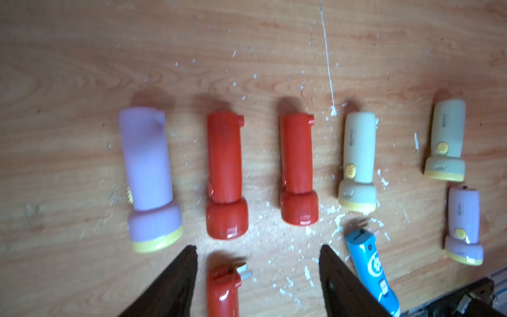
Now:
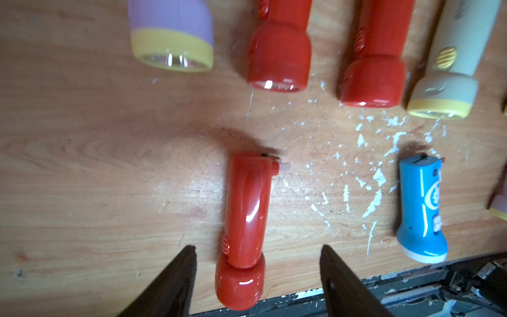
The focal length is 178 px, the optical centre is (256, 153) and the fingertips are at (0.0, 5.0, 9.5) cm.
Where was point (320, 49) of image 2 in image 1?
[260, 183]
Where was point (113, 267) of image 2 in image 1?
out of view
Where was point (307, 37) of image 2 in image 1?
[243, 201]
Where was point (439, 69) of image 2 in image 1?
[348, 177]
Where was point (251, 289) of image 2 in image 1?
out of view
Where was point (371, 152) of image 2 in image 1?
[319, 236]
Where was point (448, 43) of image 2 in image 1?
[349, 160]
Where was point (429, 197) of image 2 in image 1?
[371, 267]
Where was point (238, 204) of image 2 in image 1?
[214, 311]
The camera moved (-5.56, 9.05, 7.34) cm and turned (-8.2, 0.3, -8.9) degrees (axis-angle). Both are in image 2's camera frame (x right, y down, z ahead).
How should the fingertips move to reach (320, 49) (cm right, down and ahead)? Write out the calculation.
Same point in image 1: (260, 183)
Lens distortion: small, but non-square pixels can throw off triangulation
Depth ≈ 15.8 cm
Right of the camera ≈ 5.7 cm
Down from the camera ≈ -8.6 cm
From the fingertips = (right, down, depth) - fingertips = (5.7, -8.6, 15.8) - (0.0, 5.0, 9.5) = (5.7, -13.6, 6.3) cm
Between the fingers? no
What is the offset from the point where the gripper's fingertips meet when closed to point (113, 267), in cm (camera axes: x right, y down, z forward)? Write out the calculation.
Same point in image 1: out of view, so can't triangulate
Depth ≈ 15.6 cm
Right of the camera ≈ -12.6 cm
Down from the camera ≈ 9.4 cm
From the fingertips = (right, down, depth) - fingertips = (-12.6, 9.4, 15.6) - (0.0, 5.0, 9.5) = (-12.6, 4.4, 6.1) cm
Between the fingers? no
